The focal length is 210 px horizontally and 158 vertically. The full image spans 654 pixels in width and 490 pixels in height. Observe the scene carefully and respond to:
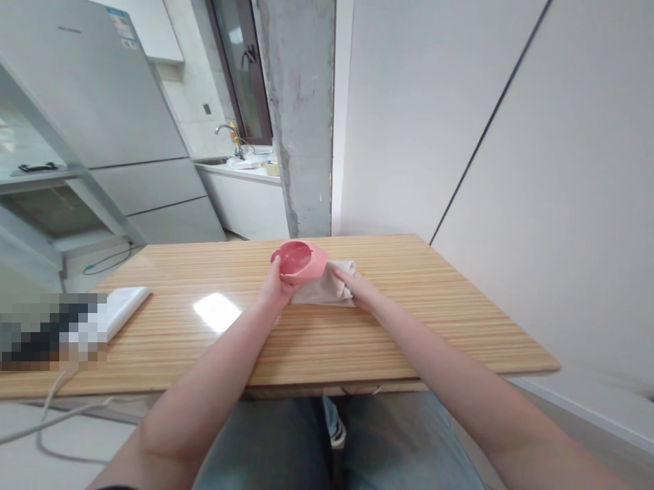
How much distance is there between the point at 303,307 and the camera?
426 mm

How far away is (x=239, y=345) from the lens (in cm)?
28.5

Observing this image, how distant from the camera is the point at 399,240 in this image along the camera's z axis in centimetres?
67.0

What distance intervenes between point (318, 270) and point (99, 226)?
10.260ft

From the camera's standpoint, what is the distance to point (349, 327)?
0.388 meters

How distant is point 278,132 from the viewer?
28.11 inches

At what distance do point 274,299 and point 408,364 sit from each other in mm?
238

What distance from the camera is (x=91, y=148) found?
93.5cm

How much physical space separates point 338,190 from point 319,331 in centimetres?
60.5

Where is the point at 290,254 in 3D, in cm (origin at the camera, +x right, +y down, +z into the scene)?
(-8.2, 2.8, 45.2)

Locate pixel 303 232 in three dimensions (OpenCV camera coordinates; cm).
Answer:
(-12.0, -7.9, 100.8)

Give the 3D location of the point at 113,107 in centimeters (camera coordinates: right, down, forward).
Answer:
(-104.1, -88.4, 92.4)

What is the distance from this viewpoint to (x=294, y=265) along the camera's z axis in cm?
45.3

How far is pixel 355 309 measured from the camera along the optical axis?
42.2 centimetres

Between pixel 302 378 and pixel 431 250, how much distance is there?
1.685 ft

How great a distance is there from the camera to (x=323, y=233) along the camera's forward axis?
90.9 centimetres

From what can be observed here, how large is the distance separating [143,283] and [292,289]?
0.362m
